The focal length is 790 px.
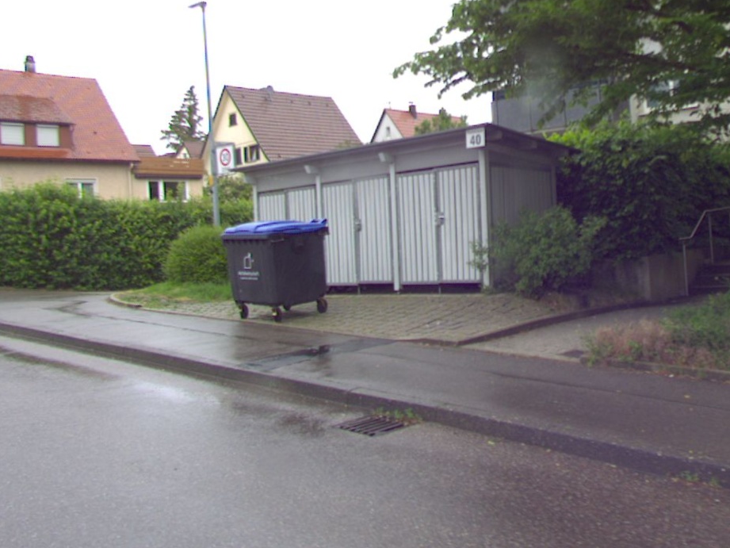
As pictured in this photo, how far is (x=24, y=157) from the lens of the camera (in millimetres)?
40975

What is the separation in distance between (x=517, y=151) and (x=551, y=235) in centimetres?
158

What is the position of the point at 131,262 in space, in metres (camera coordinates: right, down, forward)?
(-6.05, -0.34, 21.78)

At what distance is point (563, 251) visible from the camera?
992 centimetres

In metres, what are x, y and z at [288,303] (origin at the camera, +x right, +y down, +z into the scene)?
(-0.99, 0.38, 10.90)

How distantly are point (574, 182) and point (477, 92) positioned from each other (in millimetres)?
3617

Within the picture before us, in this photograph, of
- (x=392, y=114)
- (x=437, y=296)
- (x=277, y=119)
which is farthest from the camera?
(x=392, y=114)

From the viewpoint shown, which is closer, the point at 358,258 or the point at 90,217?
the point at 358,258

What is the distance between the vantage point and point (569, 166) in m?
11.9

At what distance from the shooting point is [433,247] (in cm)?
1152

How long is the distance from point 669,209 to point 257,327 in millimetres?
6196

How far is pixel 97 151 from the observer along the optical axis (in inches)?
1729

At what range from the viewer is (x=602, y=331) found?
28.8 ft

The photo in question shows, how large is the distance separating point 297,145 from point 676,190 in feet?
143

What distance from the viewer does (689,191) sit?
12.3 meters

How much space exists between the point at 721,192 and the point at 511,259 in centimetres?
553

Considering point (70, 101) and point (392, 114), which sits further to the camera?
point (392, 114)

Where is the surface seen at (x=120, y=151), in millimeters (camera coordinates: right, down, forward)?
(-13113, -6515, 44712)

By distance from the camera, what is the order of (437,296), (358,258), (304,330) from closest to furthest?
(304,330)
(437,296)
(358,258)

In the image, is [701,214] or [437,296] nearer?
[437,296]

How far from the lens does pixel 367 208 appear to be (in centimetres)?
1250

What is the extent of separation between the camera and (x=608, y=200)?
11.6 m

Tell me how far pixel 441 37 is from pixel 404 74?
62 centimetres
